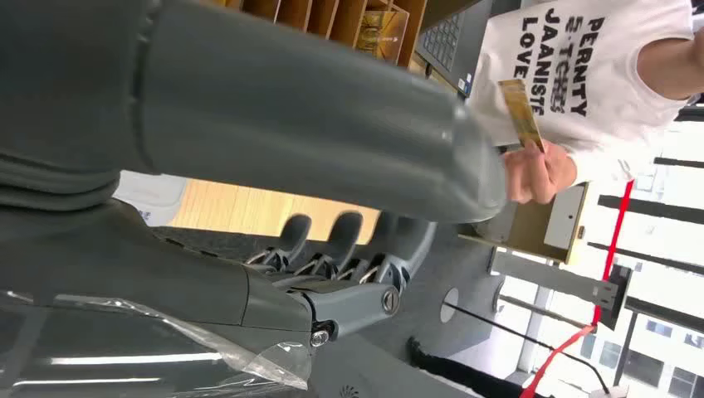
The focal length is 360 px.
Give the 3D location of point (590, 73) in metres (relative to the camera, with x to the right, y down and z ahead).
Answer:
(0.485, -0.264, 0.717)

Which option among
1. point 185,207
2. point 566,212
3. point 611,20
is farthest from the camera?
point 566,212

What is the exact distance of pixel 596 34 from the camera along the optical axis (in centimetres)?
70.3

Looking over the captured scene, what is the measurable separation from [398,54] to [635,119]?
65.3 centimetres

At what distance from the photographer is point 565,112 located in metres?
0.760

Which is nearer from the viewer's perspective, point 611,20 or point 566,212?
point 611,20

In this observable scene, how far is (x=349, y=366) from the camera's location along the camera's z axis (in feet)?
3.649

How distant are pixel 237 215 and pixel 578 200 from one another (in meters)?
2.377

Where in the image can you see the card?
(521, 112)

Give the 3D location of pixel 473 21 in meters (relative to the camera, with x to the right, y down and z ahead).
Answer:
(0.231, -0.345, 0.671)

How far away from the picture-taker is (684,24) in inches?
25.53

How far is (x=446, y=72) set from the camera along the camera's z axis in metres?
0.634

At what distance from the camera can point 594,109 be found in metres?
0.732

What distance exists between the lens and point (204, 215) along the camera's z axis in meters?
0.371

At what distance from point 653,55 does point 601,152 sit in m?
0.193

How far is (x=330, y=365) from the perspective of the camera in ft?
3.817

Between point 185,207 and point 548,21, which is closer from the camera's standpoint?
point 185,207

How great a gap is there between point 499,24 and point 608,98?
0.297 m
